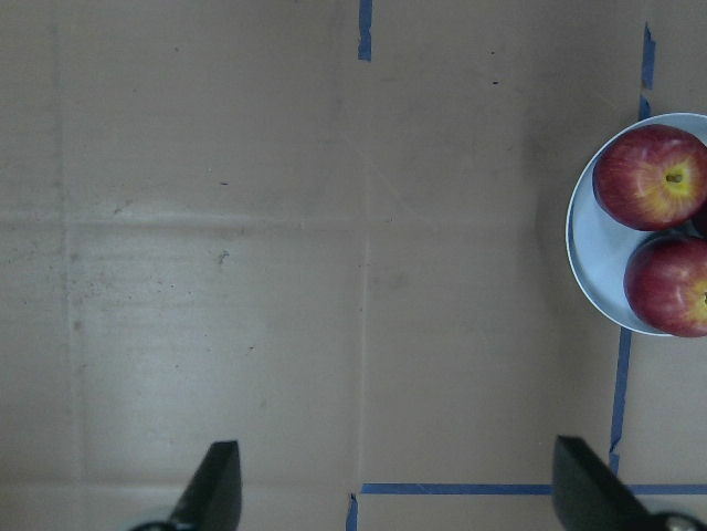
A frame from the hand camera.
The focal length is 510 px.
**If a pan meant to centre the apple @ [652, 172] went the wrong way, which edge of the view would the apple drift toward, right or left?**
right

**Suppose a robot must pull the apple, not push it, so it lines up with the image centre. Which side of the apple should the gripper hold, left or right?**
left

